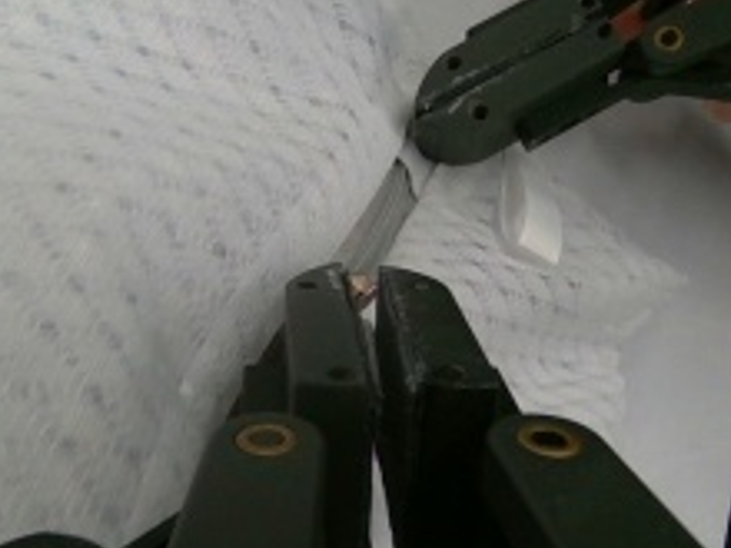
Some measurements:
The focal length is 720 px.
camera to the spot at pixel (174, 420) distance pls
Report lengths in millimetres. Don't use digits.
One hundred five millimetres
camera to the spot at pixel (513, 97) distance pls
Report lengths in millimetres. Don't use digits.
One hundred forty-six millimetres
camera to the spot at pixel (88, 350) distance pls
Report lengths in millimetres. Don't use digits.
One hundred eleven millimetres
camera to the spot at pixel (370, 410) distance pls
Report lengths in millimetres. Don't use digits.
Eighty-two millimetres
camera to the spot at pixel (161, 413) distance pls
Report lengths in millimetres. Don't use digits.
One hundred seven millimetres
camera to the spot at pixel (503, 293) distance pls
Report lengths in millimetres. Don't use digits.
One hundred sixty-eight millimetres
